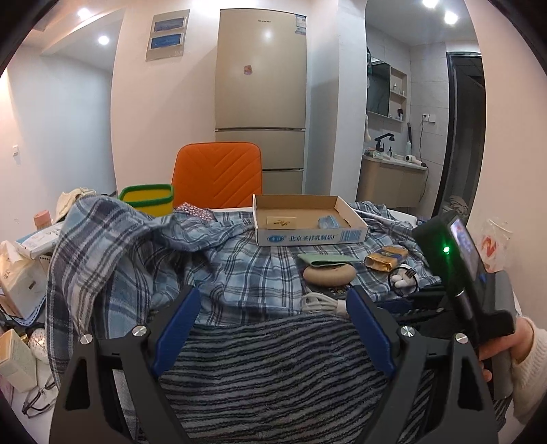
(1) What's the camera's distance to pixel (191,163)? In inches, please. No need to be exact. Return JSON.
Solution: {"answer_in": 29}
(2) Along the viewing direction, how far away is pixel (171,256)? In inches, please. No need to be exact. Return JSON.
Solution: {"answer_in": 12}
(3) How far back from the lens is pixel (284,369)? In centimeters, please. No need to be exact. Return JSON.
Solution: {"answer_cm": 15}
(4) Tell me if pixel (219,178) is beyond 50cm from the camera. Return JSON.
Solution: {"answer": true}
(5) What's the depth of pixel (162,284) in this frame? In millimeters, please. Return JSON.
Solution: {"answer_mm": 243}
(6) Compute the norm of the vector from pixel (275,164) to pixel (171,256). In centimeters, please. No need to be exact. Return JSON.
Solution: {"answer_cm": 101}
